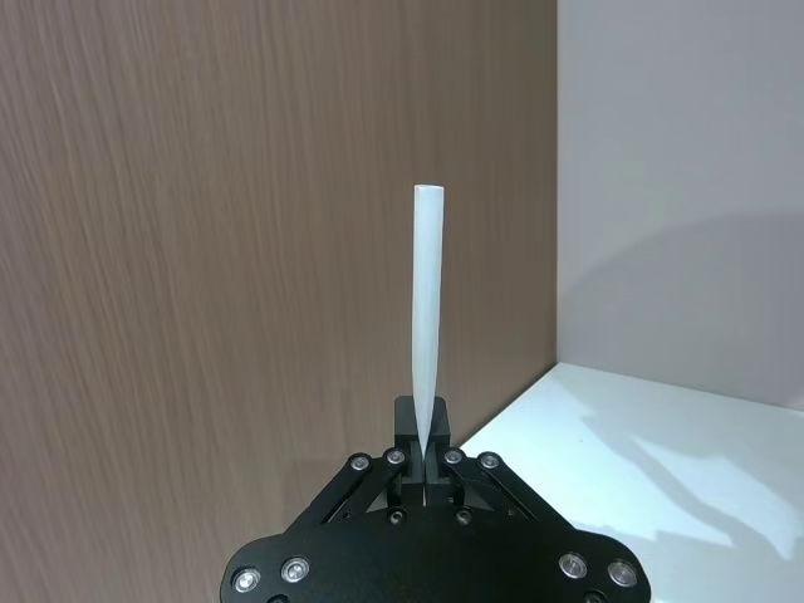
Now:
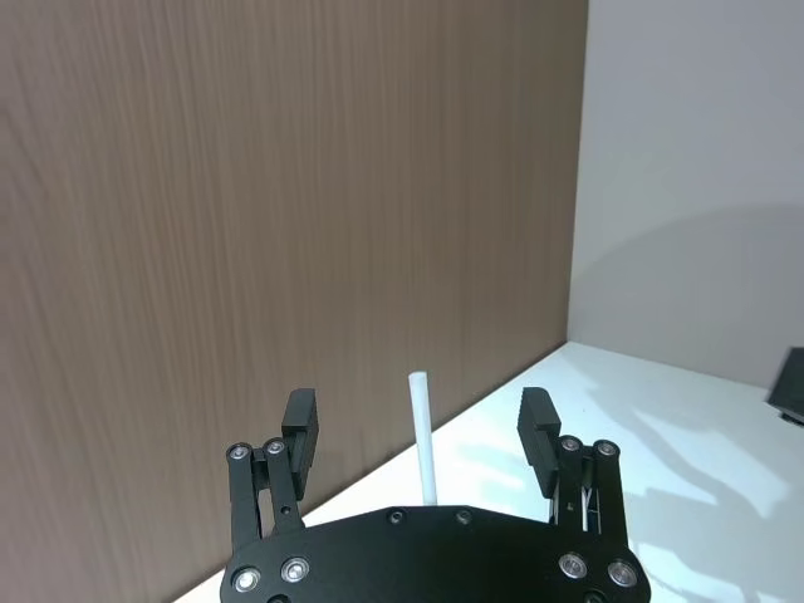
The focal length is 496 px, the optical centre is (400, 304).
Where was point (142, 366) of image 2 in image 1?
[77, 451]
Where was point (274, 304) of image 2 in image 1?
[234, 361]
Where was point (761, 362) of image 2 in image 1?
[761, 377]
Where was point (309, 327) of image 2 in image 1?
[277, 381]
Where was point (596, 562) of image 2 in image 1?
on the gripper
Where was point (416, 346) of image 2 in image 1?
[398, 386]
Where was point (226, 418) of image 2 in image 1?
[185, 496]
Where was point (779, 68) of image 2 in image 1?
[762, 73]
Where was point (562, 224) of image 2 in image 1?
[546, 241]
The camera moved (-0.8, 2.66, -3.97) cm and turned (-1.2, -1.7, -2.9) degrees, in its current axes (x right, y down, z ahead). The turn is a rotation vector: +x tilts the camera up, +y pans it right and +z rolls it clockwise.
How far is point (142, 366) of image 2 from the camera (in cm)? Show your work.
Same point in image 1: (77, 451)
Lens distortion: small
Without the rotation = (77, 451) rotated by (1.2, 1.7, 2.9) degrees = (93, 421)
Shift in y = 421 − 366 = 55 px
Pixels from centre = 421 − 304 = 117 px
Depth = (focal length × move down − pixels from centre × move ahead) ÷ shift = (496 × 2.66 − 117 × (-3.97)) ÷ 55 = (1319.36 − (-464.49)) ÷ 55 = 1783.85 ÷ 55 = 32.4 cm
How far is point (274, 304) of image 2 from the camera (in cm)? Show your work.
Same point in image 1: (234, 361)
Lens distortion: small
Without the rotation = (234, 361) rotated by (1.2, 1.7, 2.9) degrees = (248, 342)
Shift in y = 342 − 304 = 38 px
Pixels from centre = 342 − 304 = 38 px
Depth = (focal length × move down − pixels from centre × move ahead) ÷ shift = (496 × 2.66 − 38 × (-3.97)) ÷ 38 = (1319.36 − (-150.86)) ÷ 38 = 1470.22 ÷ 38 = 38.7 cm
